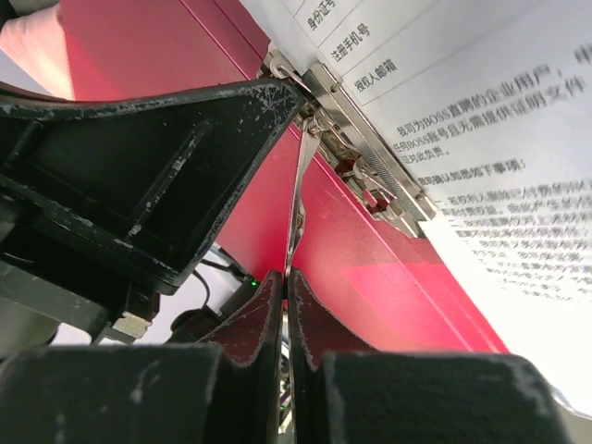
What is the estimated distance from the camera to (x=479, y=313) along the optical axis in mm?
171

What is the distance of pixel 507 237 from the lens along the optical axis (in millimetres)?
117

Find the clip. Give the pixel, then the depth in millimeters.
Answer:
[365,162], 135 millimeters

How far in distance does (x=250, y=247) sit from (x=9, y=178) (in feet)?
0.81

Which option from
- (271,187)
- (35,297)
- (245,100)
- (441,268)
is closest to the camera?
(35,297)

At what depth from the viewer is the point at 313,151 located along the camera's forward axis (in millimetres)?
141

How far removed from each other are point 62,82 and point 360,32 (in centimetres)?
32.6

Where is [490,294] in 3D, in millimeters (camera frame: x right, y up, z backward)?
(79, -28, -147)

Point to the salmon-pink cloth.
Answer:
(32, 47)

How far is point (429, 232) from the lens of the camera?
0.14 m

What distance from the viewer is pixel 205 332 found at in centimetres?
40.2

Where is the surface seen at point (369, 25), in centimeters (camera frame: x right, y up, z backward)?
(1.9, 5.2, -9.4)

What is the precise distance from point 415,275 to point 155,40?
17.6cm

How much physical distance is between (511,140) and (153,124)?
0.10 metres

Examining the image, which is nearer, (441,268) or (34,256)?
(34,256)

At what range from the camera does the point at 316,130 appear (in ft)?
0.45

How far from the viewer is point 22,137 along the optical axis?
0.10m

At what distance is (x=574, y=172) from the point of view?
0.09m

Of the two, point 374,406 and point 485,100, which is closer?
point 374,406
